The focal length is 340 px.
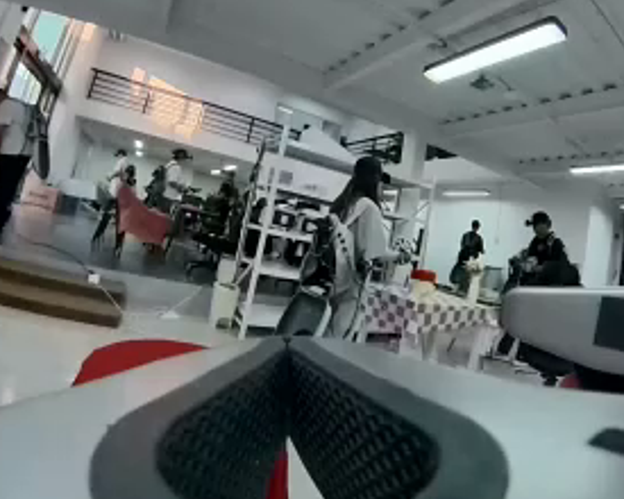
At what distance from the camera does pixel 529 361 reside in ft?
7.847

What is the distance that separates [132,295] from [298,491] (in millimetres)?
2360

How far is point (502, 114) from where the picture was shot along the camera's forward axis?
3.573 metres

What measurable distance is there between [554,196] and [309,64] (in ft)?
15.676

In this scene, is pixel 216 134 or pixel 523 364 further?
pixel 216 134

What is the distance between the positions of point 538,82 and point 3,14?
18.690ft

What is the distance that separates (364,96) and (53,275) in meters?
3.741

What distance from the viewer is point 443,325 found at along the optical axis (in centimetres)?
227.4

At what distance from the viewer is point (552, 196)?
17.319 ft

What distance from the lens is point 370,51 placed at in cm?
277.5

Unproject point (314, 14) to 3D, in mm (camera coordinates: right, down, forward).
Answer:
(49, -1937, 2403)

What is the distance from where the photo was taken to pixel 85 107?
13.137 ft

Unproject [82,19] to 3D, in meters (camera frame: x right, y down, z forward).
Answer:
(-2.156, -2.095, 2.305)

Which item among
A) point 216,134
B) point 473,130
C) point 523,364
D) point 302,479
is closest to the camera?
point 302,479

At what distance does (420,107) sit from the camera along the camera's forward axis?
13.032ft

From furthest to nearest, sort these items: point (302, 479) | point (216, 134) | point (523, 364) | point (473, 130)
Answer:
point (216, 134) → point (473, 130) → point (523, 364) → point (302, 479)

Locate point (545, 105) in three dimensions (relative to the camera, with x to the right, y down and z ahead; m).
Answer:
(2.544, -1.428, 3.085)

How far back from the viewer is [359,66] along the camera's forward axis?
2.953 m

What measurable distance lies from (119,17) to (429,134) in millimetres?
3976

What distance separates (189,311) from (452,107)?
3.765 meters

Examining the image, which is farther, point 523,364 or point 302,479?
point 523,364

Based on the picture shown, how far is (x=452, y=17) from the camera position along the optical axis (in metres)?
1.957

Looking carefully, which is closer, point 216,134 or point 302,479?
point 302,479
